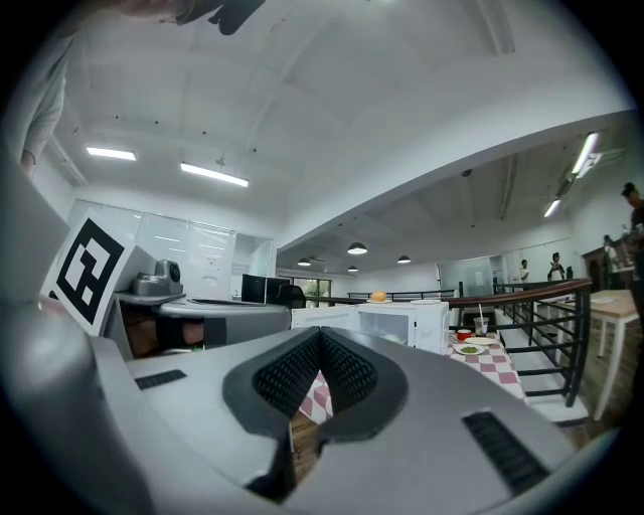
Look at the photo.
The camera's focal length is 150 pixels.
[request] What's the distance from my viewpoint to the spot at [303, 254]? No need to be exact.
[reply] 6.1 meters
[request] i need the depth for the spot at [294, 302]
No need to be exact.
[reply] 1.7 meters
[request] From where this photo was taken, how far away is the spot at [352, 282]? No need to be exact.
[reply] 6.4 meters
[request] From where the camera is, is the spot at [211, 151] the more distant one compared to the spot at [264, 172]? Return a boolean.
[reply] false
[request] The spot at [316, 179]: more than 2 meters from the lens or not? Return a boolean.
[reply] true
[request] For this image, determine the depth of the spot at [217, 136]. No need to be exact.
[reply] 2.1 meters
